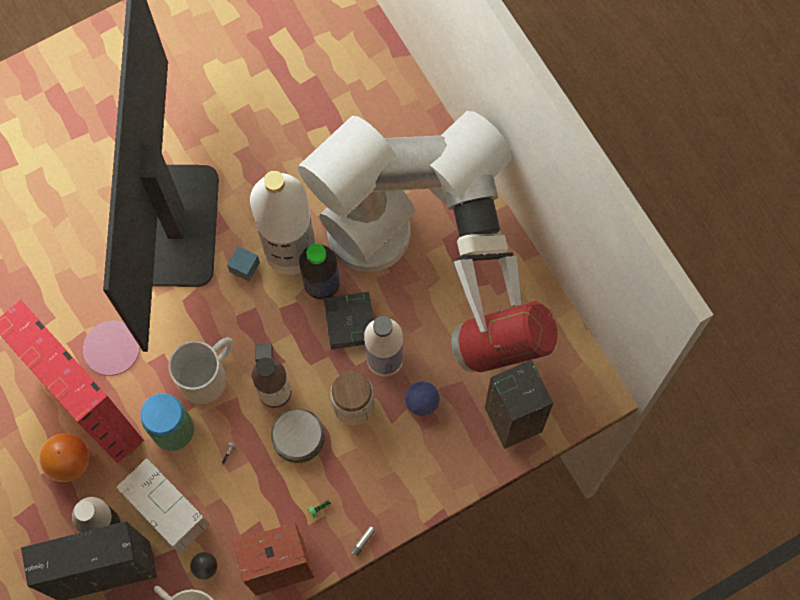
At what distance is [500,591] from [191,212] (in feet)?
3.71

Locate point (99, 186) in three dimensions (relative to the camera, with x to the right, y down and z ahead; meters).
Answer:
(-0.518, -0.196, 2.515)

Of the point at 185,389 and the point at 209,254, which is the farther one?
the point at 209,254

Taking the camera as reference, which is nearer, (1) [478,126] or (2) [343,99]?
(1) [478,126]

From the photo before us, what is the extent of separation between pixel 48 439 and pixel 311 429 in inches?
16.49

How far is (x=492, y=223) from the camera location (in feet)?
7.49

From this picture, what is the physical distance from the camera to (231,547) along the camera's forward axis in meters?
2.32

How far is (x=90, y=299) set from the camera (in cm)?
245.3

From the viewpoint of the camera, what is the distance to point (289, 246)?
7.652 feet

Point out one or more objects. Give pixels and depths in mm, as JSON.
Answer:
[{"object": "bottle", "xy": [319, 271], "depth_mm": 2338}, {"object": "can", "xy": [297, 435], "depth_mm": 2343}]

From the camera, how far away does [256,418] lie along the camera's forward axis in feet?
7.83

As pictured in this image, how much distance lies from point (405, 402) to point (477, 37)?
59.8 cm

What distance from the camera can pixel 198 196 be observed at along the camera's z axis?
8.193 feet

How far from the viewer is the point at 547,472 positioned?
3.17 metres

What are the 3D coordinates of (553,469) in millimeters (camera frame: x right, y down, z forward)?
(334, 369, 3173)

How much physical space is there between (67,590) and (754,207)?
6.103 ft

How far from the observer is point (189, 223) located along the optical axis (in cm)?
248.2

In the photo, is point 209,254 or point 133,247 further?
point 209,254
